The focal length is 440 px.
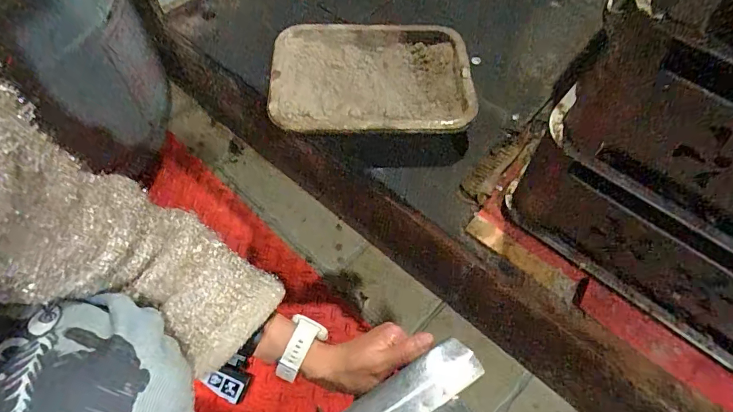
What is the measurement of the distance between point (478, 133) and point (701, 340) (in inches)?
12.32

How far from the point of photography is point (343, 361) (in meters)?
0.405

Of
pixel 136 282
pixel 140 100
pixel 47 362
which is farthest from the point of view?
pixel 140 100

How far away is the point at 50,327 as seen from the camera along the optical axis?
30.8cm

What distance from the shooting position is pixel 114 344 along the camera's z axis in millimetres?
297

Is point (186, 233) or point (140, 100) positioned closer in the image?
point (186, 233)

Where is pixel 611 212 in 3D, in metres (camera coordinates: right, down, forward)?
(0.231, 0.006, 0.411)

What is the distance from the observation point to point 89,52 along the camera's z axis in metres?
0.523

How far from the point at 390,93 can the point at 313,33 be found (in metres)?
0.137

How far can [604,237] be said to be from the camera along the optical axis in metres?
0.436

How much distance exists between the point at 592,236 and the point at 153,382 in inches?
16.29

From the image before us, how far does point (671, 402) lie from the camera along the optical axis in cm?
43.7

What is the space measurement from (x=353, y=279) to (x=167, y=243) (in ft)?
1.093

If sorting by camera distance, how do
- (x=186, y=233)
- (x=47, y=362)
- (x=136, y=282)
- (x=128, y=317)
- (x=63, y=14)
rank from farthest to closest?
(x=63, y=14)
(x=186, y=233)
(x=136, y=282)
(x=128, y=317)
(x=47, y=362)

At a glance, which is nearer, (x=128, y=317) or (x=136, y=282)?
(x=128, y=317)

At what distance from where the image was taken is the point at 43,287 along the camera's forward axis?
1.070ft

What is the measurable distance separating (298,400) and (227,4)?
613 mm

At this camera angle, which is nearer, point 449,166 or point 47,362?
point 47,362

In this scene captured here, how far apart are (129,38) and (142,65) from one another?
39 mm

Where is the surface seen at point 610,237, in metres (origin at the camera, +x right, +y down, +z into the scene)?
(0.241, 0.031, 0.430)

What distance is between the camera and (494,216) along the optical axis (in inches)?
19.82

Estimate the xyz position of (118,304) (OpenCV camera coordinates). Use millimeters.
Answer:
(-187, 75, 329)

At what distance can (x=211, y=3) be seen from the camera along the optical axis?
698mm
